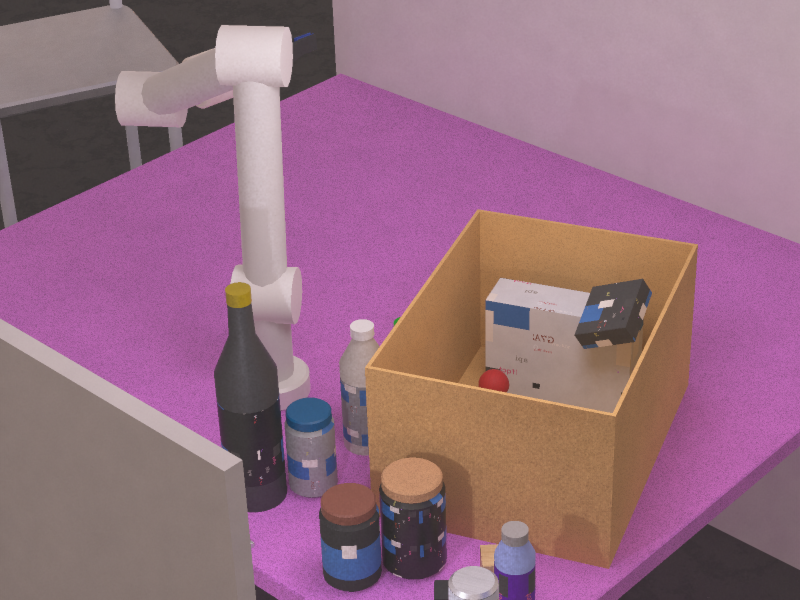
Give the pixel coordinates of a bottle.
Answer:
(515,563)

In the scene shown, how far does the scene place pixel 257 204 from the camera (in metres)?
2.197

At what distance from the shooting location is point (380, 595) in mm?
2008

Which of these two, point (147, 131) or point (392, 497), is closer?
point (392, 497)

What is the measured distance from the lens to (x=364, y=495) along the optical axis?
1983mm

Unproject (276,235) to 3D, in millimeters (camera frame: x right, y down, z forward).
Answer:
(-158, -83, 2223)

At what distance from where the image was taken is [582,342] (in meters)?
2.193

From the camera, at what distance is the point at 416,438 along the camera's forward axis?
2.042m

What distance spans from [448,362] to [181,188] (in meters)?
0.759

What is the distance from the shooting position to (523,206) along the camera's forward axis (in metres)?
2.787

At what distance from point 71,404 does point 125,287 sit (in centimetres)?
108.7

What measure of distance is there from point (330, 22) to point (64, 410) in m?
3.596

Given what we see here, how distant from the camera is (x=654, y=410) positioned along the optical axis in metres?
2.140

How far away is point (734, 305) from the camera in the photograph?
2.516 m

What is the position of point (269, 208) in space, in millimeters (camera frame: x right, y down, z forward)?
(-166, -116, 2202)

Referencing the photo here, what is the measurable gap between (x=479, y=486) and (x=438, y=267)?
309 mm

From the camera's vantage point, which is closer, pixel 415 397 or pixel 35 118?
pixel 415 397

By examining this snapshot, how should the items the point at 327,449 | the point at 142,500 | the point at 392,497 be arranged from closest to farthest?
the point at 142,500 < the point at 392,497 < the point at 327,449
